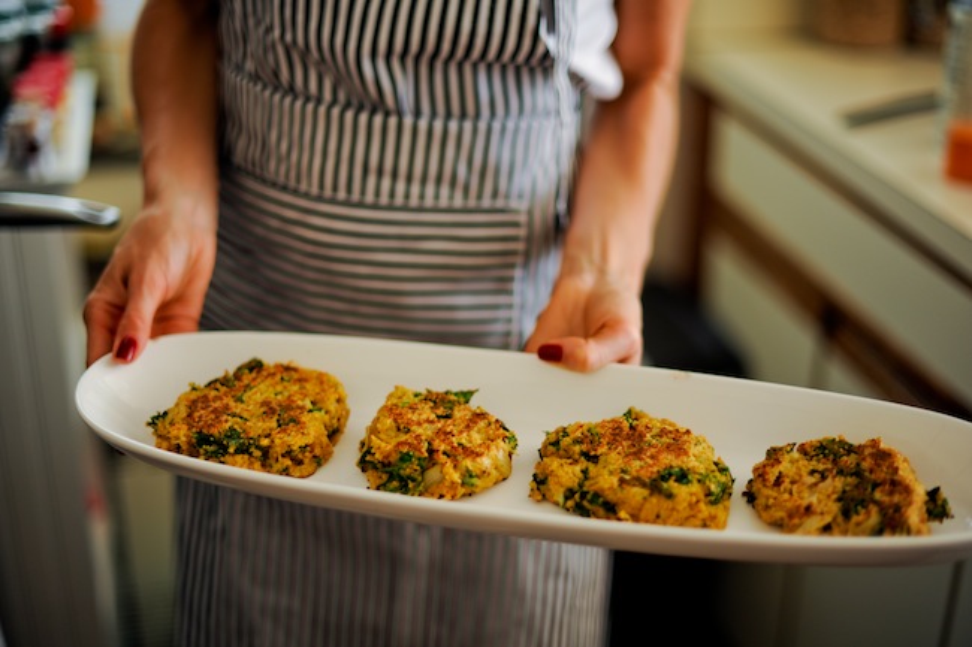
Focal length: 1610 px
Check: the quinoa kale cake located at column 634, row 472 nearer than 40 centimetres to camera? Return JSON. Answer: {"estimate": false}
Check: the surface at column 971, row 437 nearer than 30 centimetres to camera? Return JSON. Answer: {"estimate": false}
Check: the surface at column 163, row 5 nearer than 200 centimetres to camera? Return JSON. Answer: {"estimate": true}
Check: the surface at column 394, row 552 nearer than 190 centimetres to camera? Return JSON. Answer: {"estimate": true}
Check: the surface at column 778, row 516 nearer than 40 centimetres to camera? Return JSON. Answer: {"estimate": false}
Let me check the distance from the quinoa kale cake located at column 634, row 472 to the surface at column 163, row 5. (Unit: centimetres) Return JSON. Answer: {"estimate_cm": 42.4}
